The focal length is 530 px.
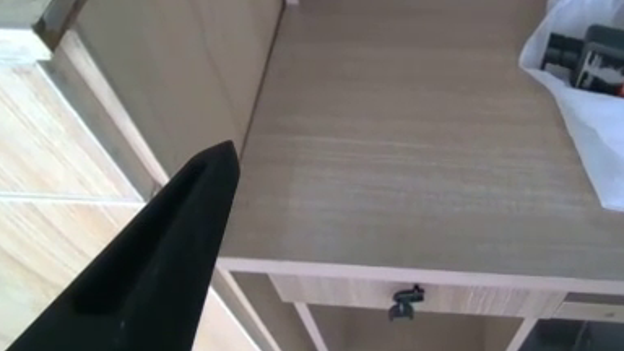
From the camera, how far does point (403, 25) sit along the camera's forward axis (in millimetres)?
591

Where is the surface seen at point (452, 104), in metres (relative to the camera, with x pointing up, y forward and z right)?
(0.069, 0.520, 0.138)

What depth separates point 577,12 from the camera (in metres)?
0.522

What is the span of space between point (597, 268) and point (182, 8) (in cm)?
36.6

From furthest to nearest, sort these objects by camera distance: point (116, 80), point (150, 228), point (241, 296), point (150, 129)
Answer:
point (241, 296) → point (150, 129) → point (116, 80) → point (150, 228)

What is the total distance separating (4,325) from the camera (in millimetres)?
658

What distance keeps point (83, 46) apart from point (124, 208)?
0.130 m

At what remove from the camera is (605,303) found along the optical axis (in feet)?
1.567

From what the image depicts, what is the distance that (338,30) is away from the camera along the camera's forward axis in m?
0.599

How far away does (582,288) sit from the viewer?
1.347 feet

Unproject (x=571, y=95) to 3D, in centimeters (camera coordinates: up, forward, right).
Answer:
(6.7, 42.7, 21.6)

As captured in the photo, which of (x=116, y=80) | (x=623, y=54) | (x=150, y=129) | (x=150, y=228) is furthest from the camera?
(x=623, y=54)

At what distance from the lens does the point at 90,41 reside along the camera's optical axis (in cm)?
28.7

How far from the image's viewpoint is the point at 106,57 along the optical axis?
0.302 m

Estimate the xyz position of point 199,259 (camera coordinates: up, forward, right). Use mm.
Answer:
(-17, 112, -22)

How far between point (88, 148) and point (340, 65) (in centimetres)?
30.4

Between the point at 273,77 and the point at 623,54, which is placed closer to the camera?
the point at 623,54

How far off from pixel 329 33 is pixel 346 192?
0.207 meters

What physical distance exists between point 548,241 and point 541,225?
0.61 inches

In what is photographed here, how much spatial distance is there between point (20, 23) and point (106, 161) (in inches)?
3.90

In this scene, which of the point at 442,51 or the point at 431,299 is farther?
the point at 442,51

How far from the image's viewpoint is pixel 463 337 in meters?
0.961

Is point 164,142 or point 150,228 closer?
point 150,228
